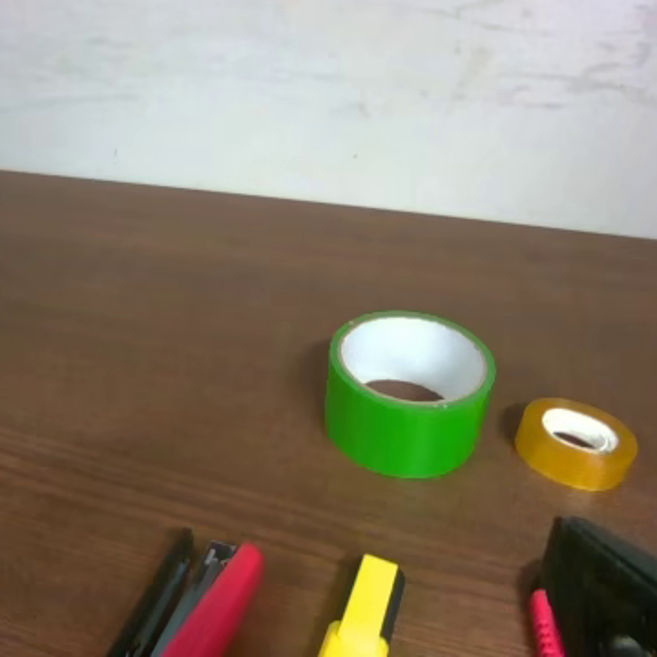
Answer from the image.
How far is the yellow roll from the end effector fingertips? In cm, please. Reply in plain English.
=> The fingertips are 29.3 centimetres from the yellow roll.
